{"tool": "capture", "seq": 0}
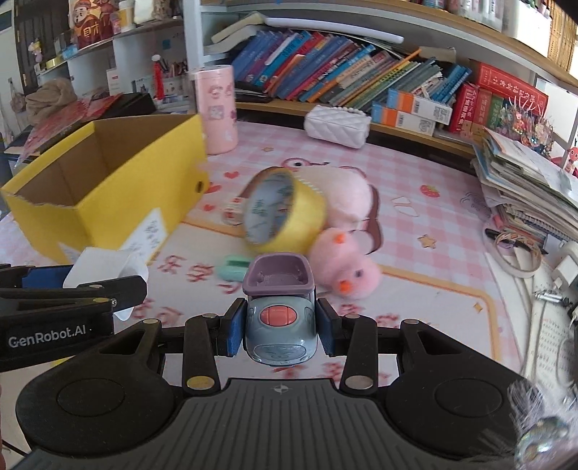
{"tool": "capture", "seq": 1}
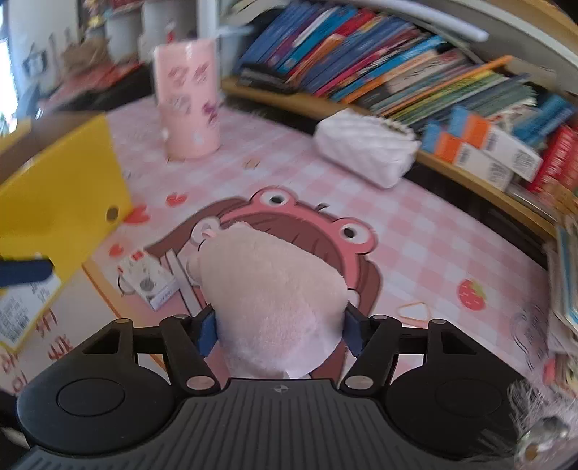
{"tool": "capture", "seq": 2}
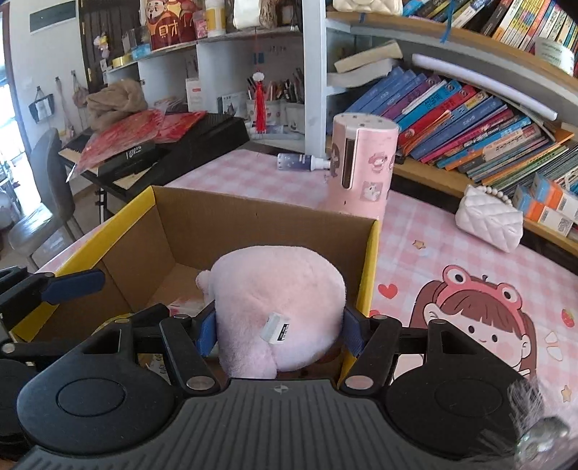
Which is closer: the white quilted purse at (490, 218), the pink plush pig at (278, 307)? The pink plush pig.
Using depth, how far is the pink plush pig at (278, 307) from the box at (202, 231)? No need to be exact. Approximately 196 mm.
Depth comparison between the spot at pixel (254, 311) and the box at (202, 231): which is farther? The box at (202, 231).
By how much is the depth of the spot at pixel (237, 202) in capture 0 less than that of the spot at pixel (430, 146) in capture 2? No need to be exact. 116 mm.
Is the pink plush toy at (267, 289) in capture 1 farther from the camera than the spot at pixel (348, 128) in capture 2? No.
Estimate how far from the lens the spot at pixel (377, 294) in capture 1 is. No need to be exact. Approximately 215 mm.
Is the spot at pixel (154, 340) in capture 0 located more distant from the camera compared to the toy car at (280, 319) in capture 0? No.
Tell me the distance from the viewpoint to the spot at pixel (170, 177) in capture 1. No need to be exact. Approximately 314 mm.
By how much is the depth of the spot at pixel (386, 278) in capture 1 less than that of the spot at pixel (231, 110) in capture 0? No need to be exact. 211 mm.
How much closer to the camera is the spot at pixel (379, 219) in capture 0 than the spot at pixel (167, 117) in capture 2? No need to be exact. 359 mm.
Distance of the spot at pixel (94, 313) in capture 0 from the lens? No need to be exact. Approximately 98 mm.
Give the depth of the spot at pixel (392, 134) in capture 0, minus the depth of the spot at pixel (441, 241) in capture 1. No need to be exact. 249 mm.
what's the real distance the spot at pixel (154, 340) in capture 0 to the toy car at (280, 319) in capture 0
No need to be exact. Approximately 55 mm.
